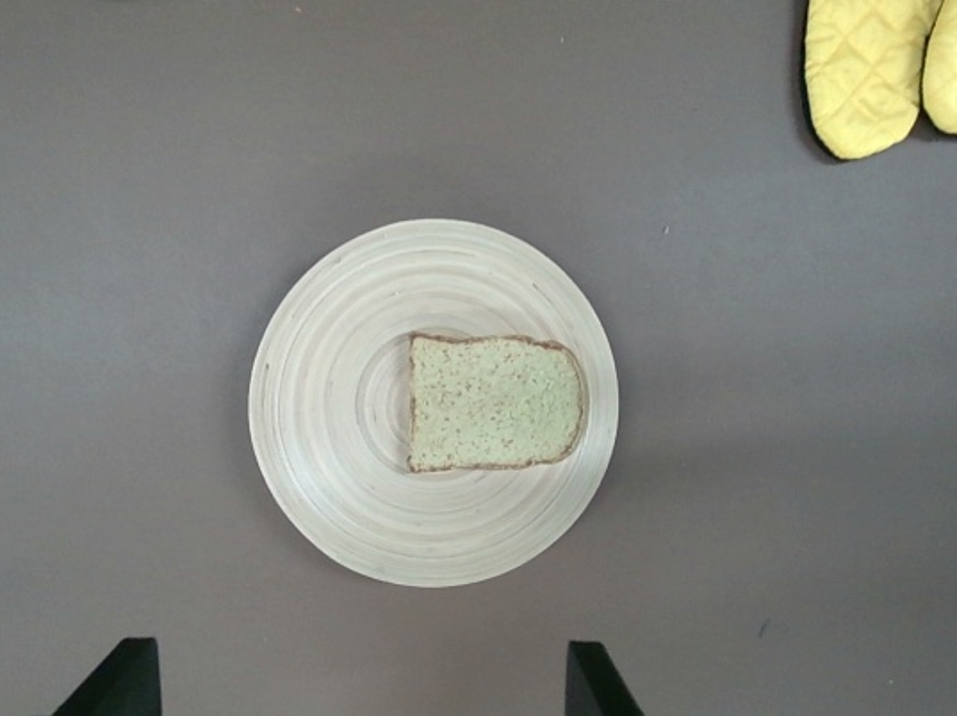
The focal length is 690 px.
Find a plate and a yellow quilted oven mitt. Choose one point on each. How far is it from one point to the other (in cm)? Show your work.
Plate: at (449, 278), depth ≈ 57.2 cm
Yellow quilted oven mitt: at (867, 31), depth ≈ 56.4 cm
Offset in the image plane ≈ 39.9 cm
Depth offset = 57.2 − 56.4 = 0.8 cm
Distance = √(offset in the image plane² + depth offset²) = √(39.9² + 0.8²) = 39.9 cm
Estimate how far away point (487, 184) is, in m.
0.587
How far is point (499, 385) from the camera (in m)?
0.570
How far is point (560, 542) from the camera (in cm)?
62.7
